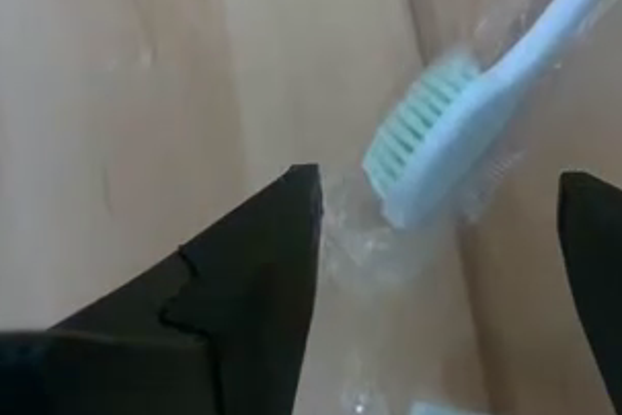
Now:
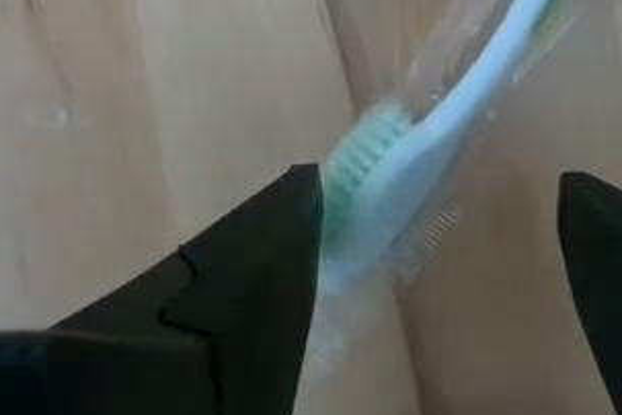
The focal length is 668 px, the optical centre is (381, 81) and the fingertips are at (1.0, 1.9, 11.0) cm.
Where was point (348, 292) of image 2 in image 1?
[413, 229]
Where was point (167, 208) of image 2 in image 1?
[241, 155]
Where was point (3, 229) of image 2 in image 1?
[89, 167]
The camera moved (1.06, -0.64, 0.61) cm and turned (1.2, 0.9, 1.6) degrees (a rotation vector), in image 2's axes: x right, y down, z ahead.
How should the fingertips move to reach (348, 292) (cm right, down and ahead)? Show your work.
In image 1: (413, 229)
Lens distortion: small
Corrected for the turn = (413, 229) rotated by (-1.2, -0.9, -1.6) degrees = (407, 243)
Shift in x = 407 − 348 = 59 px
Pixels from centre = 407 − 381 = 26 px
Depth = (focal length × move right − pixels from centre × move ahead) / shift = (668 × 1.06 − 26 × 0.61) / 59 = (708.08 − 15.86) / 59 = 692.22 / 59 = 11.7 cm
Right of the camera = (x − centre x) × depth / focal length = (348 − 381) × 11.7 / 668 = -0.6 cm
Down from the camera = (y − centre y) × depth / focal length = (292 − 81) × 11.7 / 668 = 3.7 cm
From the fingertips = (right, down, depth) − fingertips = (-0.6, 3.7, 11.7) − (1.0, 1.9, 11.0) = (-1.6, 1.8, 0.7) cm
Between the fingers? no
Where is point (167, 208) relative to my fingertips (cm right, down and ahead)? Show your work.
In image 1: (241, 155)
Lens distortion: small
Corrected for the turn = (241, 155) rotated by (-1.2, -0.9, -1.6) degrees = (232, 174)
Shift in x = 232 − 167 = 65 px
Pixels from centre = 232 − 381 = -149 px
Depth = (focal length × move right − pixels from centre × move ahead) / shift = (668 × 1.06 − (-149) × 0.61) / 65 = (708.08 − (-90.89)) / 65 = 798.97 / 65 = 12.3 cm
Right of the camera = (x − centre x) × depth / focal length = (167 − 381) × 12.3 / 668 = -3.9 cm
Down from the camera = (y − centre y) × depth / focal length = (208 − 81) × 12.3 / 668 = 2.3 cm
From the fingertips = (right, down, depth) − fingertips = (-3.9, 2.3, 12.3) − (1.0, 1.9, 11.0) = (-4.9, 0.4, 1.3) cm
Between the fingers? maybe
